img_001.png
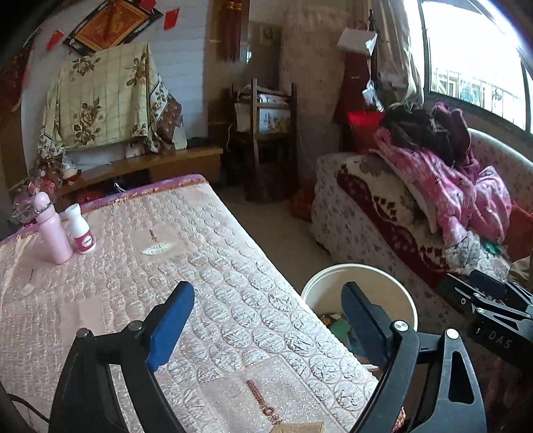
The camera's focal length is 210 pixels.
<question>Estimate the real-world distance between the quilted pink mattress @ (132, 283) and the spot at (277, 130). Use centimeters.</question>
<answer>141.5</answer>
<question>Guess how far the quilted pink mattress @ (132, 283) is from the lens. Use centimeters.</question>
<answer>28.3</answer>
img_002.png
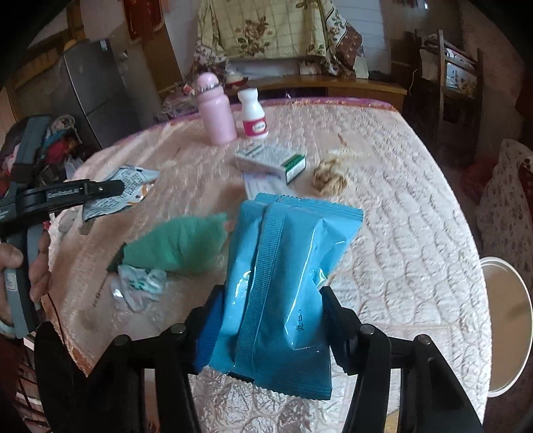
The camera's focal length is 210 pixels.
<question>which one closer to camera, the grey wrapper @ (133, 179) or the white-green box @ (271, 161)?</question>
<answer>grey wrapper</answer>
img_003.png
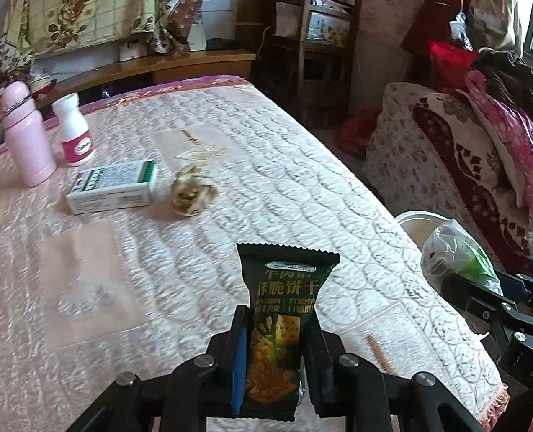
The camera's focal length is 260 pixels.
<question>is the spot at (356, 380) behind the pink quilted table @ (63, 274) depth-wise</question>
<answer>nope</answer>
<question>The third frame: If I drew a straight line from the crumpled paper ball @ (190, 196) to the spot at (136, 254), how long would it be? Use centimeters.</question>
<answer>7.4</answer>
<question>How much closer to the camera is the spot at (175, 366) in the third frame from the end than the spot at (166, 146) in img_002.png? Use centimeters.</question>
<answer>32.4</answer>
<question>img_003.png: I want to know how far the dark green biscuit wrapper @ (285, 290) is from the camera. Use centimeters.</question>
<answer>10.0</answer>
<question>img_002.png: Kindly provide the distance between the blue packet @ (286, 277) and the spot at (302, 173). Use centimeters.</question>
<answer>23.4</answer>
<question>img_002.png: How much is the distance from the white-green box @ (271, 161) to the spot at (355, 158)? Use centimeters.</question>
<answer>14.3</answer>
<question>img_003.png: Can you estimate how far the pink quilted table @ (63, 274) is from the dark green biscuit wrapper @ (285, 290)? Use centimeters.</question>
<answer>22.2</answer>
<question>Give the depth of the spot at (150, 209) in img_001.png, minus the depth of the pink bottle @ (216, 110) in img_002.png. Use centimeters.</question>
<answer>14.7</answer>
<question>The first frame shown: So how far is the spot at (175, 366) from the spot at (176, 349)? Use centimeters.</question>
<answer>2.4</answer>
